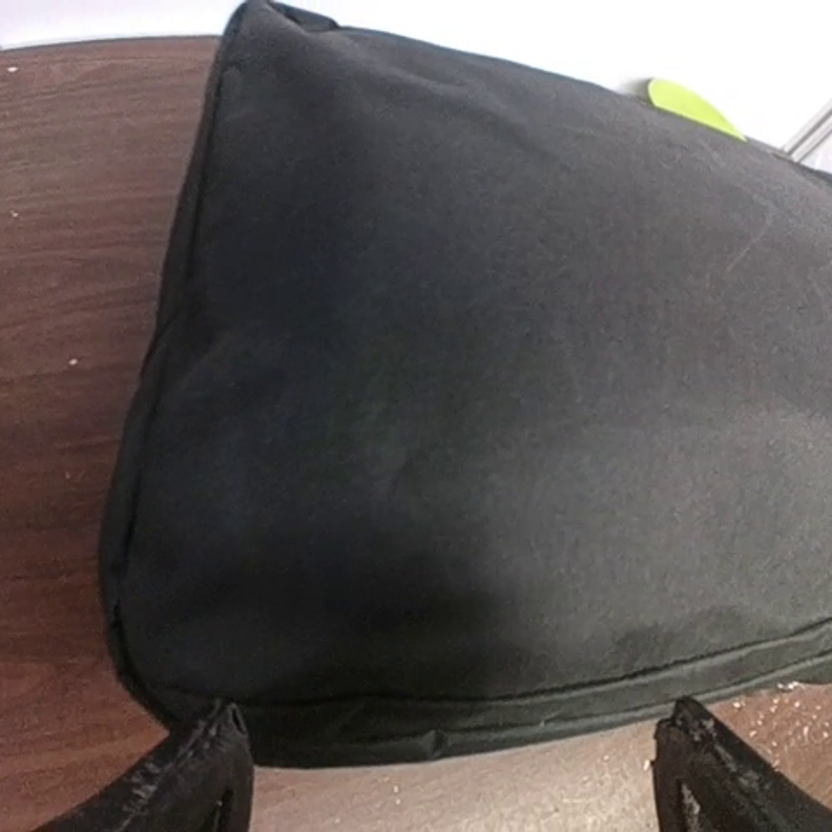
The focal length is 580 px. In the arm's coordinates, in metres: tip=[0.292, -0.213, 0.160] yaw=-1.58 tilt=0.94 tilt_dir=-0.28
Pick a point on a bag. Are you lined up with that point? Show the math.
Bag: pixel (555, 411)
Spot straight below the gripper: (390, 727)
Gap right in the image ≈ 0.025 m
Gap up in the image ≈ 0.070 m
Image right, in the arm's axes = (cos(yaw), sin(yaw)) = (cos(-1.58), sin(-1.58)) = (-0.009, -1.000)
Image up, in the arm's axes = (-sin(yaw), cos(yaw)) = (1.000, -0.009)
Move = gap right × image right + gap up × image up = 0.025 × (-0.009, -1.000) + 0.070 × (1.000, -0.009) = (0.070, -0.026) m
New position = tip + move = (0.292, -0.213) + (0.070, -0.026) = (0.362, -0.239) m
Distance to move = √(0.070² + (-0.026)²) = 0.075 m
Lined up (within 0.02 m)? 0.075 ≥ 0.02, so no
